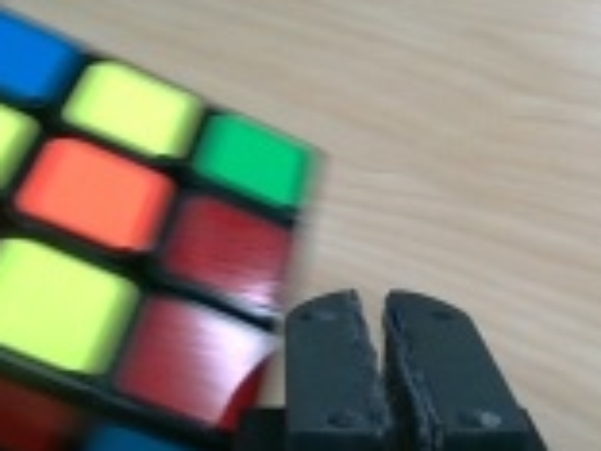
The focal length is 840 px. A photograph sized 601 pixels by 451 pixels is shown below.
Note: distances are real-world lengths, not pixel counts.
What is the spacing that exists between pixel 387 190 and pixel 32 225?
0.171m

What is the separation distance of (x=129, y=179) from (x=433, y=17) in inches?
10.33

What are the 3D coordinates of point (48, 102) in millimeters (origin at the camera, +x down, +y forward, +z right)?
(-20, 140, -41)

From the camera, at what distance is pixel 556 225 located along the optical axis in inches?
9.76

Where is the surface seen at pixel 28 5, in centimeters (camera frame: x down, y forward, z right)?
(-12.2, 48.4, -15.2)

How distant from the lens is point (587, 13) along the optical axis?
1.133 feet

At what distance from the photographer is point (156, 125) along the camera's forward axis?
145 mm

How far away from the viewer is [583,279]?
0.228m

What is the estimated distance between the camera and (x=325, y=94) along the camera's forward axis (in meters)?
0.335

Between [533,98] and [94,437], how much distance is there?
0.235m

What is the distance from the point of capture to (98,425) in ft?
0.358

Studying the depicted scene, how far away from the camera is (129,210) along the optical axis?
13.0 centimetres

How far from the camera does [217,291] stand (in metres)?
0.125

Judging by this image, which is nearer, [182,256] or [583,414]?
[182,256]

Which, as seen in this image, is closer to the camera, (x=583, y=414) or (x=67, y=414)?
(x=67, y=414)

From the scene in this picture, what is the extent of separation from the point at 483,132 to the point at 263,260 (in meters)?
0.178

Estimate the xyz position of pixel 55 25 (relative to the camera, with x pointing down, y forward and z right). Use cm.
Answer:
(-10.4, 45.1, -12.8)

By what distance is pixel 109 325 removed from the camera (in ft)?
0.377

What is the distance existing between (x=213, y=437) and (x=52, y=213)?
4.2 centimetres

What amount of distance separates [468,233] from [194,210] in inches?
5.35
